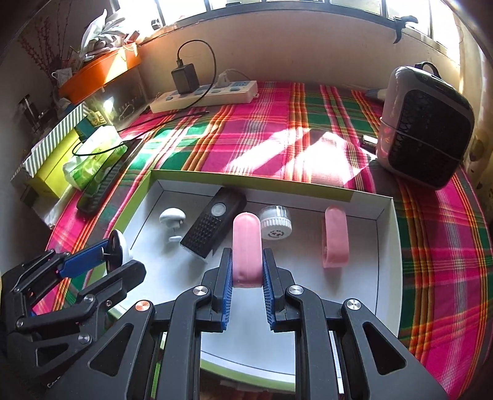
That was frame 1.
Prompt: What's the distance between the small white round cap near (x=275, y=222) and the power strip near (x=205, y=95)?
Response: That's roughly 31.7 cm.

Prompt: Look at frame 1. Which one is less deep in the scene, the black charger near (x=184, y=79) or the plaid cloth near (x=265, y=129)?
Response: It looks like the plaid cloth is nearer.

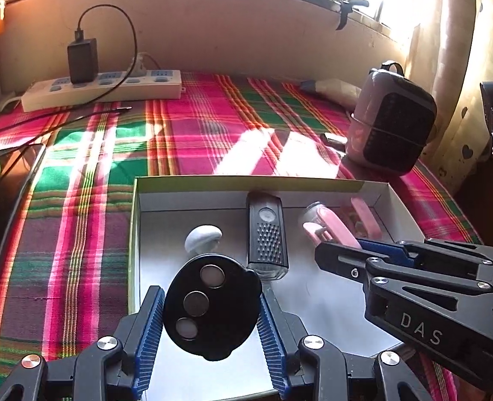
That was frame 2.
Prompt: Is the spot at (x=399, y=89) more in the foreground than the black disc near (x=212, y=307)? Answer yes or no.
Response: no

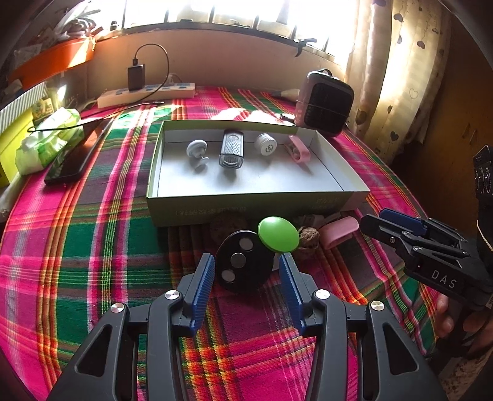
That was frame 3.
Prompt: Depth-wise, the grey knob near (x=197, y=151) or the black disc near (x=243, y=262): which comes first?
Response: The black disc, by the look of it.

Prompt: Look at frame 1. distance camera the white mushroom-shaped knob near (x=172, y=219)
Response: Close to 16.2 cm.

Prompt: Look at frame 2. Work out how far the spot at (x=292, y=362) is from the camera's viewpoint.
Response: The spot at (x=292, y=362) sits about 6.9 cm away.

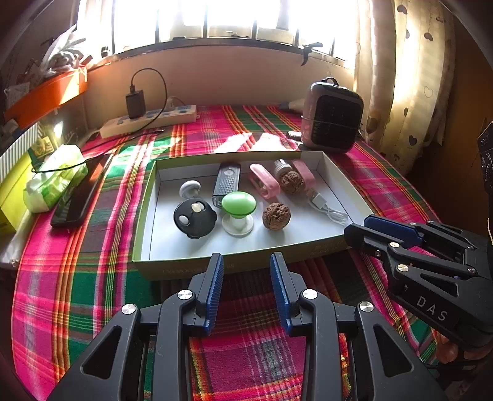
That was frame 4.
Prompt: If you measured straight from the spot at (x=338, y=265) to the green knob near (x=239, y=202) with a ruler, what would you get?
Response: Approximately 12.0 cm.

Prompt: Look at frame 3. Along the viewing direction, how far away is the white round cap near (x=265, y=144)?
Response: It's roughly 23.9 cm from the lens.

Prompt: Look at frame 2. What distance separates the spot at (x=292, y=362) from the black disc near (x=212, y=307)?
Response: It's about 4.6 cm.

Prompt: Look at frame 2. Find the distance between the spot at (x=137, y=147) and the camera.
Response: The spot at (x=137, y=147) sits about 25.2 cm away.

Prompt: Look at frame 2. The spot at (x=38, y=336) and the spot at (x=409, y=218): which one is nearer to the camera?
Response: Should be the spot at (x=38, y=336).

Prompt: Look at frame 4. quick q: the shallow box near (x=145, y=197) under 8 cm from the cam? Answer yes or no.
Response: no

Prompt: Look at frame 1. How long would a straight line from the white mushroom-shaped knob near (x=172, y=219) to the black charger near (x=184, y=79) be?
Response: roughly 32.9 cm

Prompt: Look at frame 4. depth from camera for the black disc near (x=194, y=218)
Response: I'd estimate 17.8 cm.

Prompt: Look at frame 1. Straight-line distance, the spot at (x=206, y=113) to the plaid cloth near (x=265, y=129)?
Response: The distance is about 13.2 cm.

